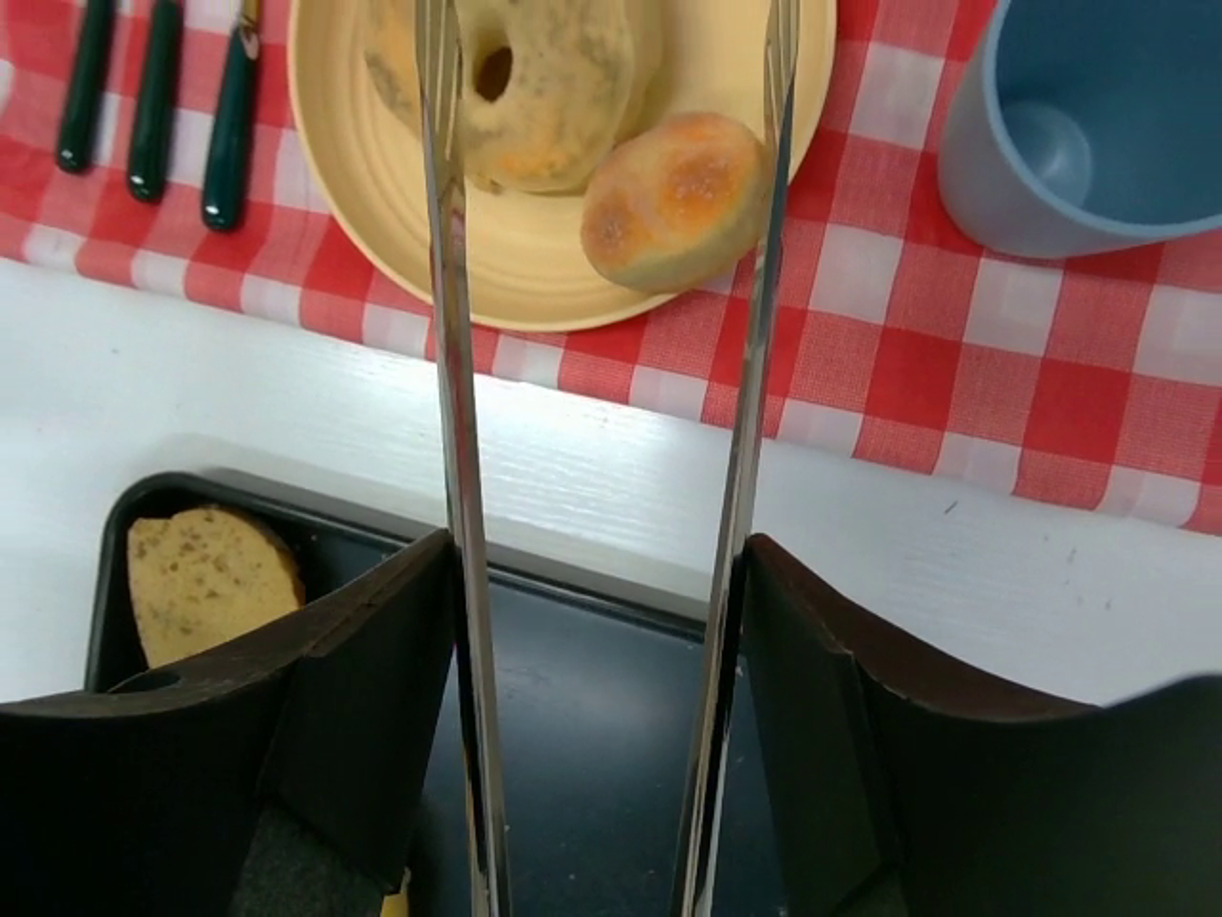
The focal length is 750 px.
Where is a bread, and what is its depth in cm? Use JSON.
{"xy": [676, 201], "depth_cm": 22.7}
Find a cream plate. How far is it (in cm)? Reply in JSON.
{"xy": [531, 276], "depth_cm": 28.7}
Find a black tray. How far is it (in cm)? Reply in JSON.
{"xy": [596, 673], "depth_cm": 31.5}
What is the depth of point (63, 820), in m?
0.050
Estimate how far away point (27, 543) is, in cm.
36.2
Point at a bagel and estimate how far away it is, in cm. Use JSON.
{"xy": [558, 71], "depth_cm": 25.1}
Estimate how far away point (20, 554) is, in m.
0.364
